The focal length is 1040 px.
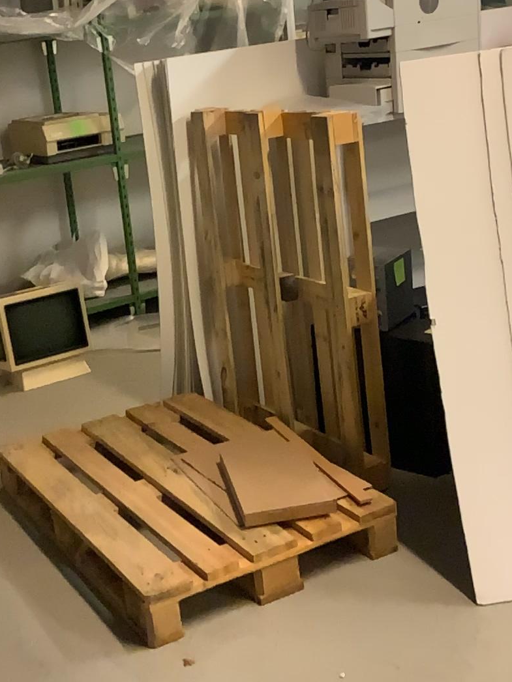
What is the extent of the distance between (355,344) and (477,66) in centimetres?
97

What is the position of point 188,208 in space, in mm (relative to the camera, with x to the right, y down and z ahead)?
(-246, -491, 3810)

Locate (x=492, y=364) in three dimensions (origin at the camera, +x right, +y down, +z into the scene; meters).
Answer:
(0.61, 0.06, 2.77)

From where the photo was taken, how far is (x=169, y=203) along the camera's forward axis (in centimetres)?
383

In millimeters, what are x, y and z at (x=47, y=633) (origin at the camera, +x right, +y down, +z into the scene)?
(-548, 765, 2751)

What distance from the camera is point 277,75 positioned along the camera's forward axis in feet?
12.5

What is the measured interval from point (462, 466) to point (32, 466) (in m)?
1.43

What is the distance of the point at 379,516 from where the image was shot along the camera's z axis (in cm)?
297

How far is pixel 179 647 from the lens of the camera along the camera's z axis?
2634 millimetres

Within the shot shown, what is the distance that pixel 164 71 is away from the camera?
12.1 feet

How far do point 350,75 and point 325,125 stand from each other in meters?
0.79

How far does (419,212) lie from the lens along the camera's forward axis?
8.87 feet

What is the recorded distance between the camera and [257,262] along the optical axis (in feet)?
11.8

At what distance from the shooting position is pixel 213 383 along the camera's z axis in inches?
159

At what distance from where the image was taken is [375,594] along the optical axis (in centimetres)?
280
